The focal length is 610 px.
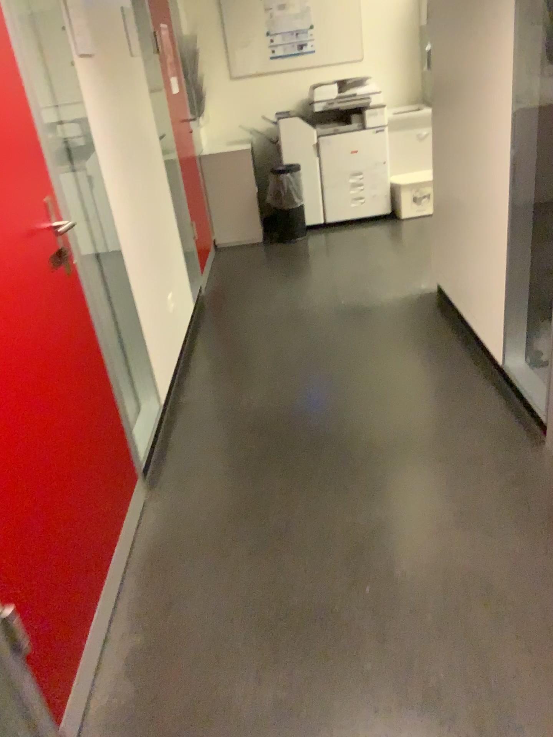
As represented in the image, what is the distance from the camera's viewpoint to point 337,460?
234 cm

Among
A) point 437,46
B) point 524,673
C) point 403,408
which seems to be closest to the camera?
point 524,673

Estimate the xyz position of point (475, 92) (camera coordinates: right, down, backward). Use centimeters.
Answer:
(81, -108, -245)

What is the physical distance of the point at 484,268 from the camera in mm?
2570

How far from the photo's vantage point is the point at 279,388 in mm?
2908

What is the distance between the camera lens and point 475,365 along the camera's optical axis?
2859 mm

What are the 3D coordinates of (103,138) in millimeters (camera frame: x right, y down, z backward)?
(-661, -857, -2346)

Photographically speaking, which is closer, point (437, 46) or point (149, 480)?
point (149, 480)

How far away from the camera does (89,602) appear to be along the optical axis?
166 cm

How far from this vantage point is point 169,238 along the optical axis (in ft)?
11.2

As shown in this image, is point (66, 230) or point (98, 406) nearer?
point (66, 230)

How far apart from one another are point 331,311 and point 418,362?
0.87m

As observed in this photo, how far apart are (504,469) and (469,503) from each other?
233 millimetres

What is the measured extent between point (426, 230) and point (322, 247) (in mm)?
849

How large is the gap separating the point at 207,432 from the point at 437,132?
1880 mm

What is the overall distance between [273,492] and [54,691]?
1.01 meters

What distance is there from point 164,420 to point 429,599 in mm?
1401

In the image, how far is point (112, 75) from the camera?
8.33 feet

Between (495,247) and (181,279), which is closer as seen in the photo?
(495,247)

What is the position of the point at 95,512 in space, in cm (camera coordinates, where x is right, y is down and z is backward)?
(-53, 45, -180)

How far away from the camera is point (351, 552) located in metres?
1.90

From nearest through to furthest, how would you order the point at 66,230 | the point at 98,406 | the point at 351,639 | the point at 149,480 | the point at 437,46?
the point at 351,639, the point at 66,230, the point at 98,406, the point at 149,480, the point at 437,46

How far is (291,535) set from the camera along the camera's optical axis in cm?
201
